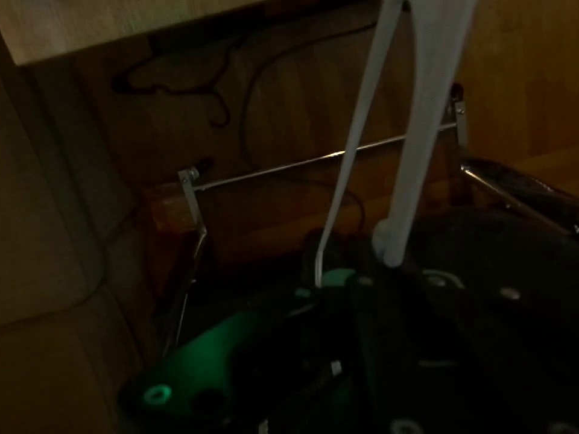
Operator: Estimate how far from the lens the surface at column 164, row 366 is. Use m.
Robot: ~0.093 m
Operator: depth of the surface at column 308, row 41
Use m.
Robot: ~1.101 m
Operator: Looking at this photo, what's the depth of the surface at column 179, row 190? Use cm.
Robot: ~120.4 cm
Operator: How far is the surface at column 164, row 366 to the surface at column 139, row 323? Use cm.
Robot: ~103.1 cm
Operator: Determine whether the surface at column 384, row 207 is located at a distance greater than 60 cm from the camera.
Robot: yep
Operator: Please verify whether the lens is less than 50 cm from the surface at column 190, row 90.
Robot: nope
